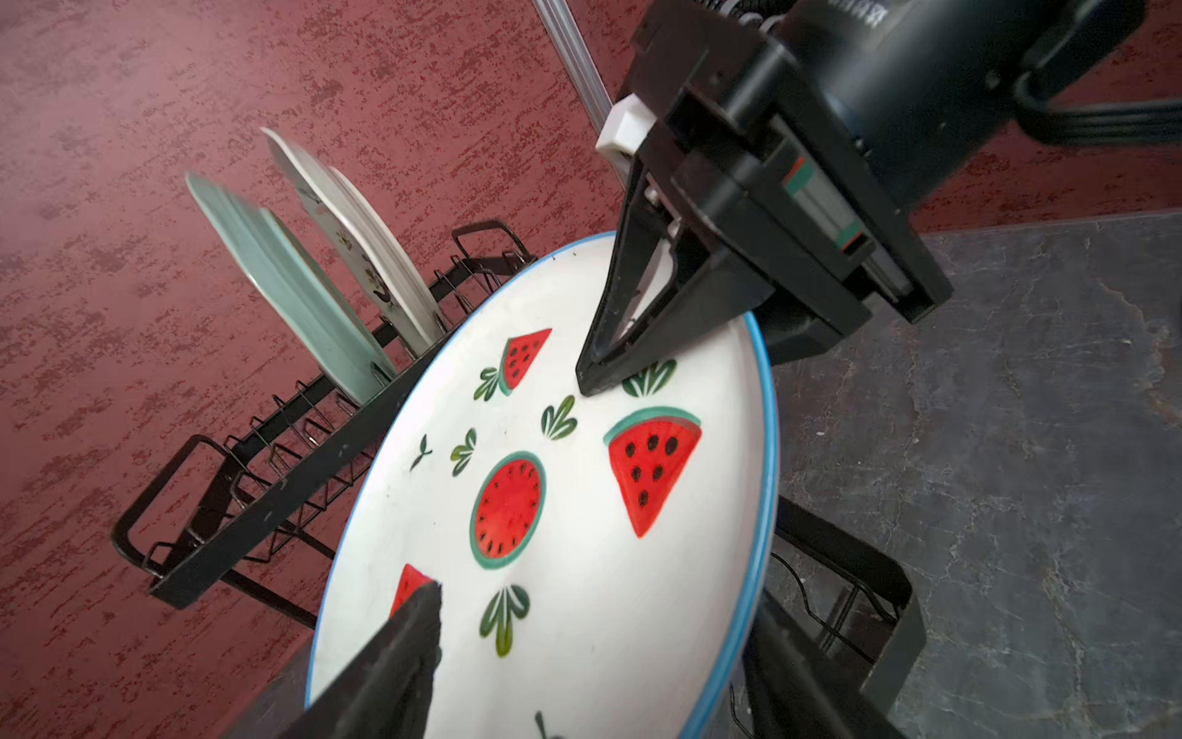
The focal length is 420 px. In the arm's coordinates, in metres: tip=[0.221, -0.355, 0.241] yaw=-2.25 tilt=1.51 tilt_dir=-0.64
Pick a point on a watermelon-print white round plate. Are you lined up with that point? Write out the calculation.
Watermelon-print white round plate: at (585, 516)
Spot straight below the gripper: (621, 649)
Error right in the picture: about -0.006 m
Error up in the picture: about 0.036 m
Picture right, in the arm's axes = (cos(yaw), sin(yaw)) = (cos(-2.25), sin(-2.25)) = (-0.628, -0.778)
Picture up, in the arm's axes = (-sin(yaw), cos(yaw)) = (0.778, -0.628)
Move = error right * picture right + error up * picture up = -0.006 * (-0.628, -0.778) + 0.036 * (0.778, -0.628) = (0.032, -0.018) m
Target = tip + move = (0.221, -0.355) + (0.032, -0.018) = (0.253, -0.373) m
Distance to move = sqrt(0.032^2 + (-0.018)^2) = 0.037 m
Lined up (within 0.02 m)? 0.037 >= 0.02, so no
